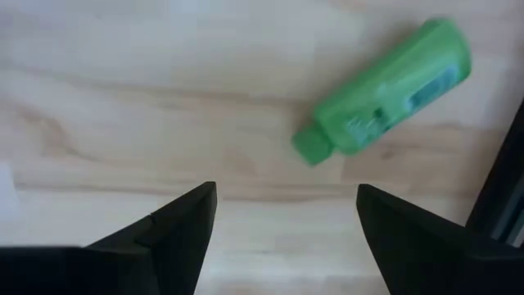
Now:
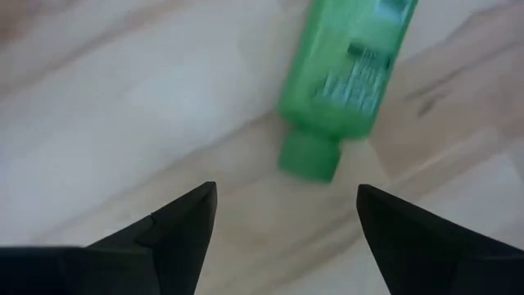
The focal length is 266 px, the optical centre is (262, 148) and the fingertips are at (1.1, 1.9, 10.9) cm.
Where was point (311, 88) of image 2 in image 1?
[339, 114]
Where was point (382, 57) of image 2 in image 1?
[386, 124]
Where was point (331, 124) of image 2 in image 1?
[337, 140]
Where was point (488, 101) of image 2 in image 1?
[419, 171]
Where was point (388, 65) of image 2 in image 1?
[385, 130]
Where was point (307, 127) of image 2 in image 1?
[320, 131]
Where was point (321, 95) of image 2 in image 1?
[346, 123]
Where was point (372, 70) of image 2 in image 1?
[378, 128]
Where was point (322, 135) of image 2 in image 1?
[327, 141]
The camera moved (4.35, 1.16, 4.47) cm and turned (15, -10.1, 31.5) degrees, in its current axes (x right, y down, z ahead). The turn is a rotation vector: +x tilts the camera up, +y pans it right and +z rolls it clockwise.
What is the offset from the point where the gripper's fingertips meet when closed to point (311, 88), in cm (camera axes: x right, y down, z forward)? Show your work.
Same point in image 1: (339, 114)
Lens distortion: small
With the camera's turn undone = (339, 114) rotated by (-15, 10.1, -31.5) degrees = (377, 131)
Parallax in x = 377 - 311 = 66 px
Pixels from centre = 377 - 262 = 115 px
Depth = (focal length * move right - pixels from centre * move ahead) / parallax = (266 * 4.35 - 115 * 4.47) / 66 = (1157.1 - 514.05) / 66 = 643.05 / 66 = 9.7 cm
Right of the camera = (x - centre x) * depth / focal length = (311 - 262) * 9.7 / 266 = 1.8 cm
Down from the camera = (y - centre y) * depth / focal length = (88 - 148) * 9.7 / 266 = -2.2 cm
Offset = (right, down, depth) - fingertips = (1.8, -2.2, 9.7) - (1.1, 1.9, 10.9) = (0.7, -4.1, -1.2) cm
Between the fingers? no
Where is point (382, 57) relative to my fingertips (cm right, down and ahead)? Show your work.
Same point in image 1: (386, 124)
Lens distortion: small
With the camera's turn undone = (386, 124) rotated by (-15, 10.1, -31.5) degrees = (428, 112)
Parallax in y = 112 - 57 = 55 px
Pixels from centre = 112 - 148 = -36 px
Depth = (focal length * move down - pixels from centre * move ahead) / parallax = (266 * 1.16 - (-36) * 4.47) / 55 = (308.56 - (-160.92)) / 55 = 469.48 / 55 = 8.5 cm
Right of the camera = (x - centre x) * depth / focal length = (382 - 262) * 8.5 / 266 = 3.8 cm
Down from the camera = (y - centre y) * depth / focal length = (57 - 148) * 8.5 / 266 = -2.9 cm
Offset = (right, down, depth) - fingertips = (3.8, -2.9, 8.5) - (1.1, 1.9, 10.9) = (2.7, -4.8, -2.4) cm
Between the fingers? no
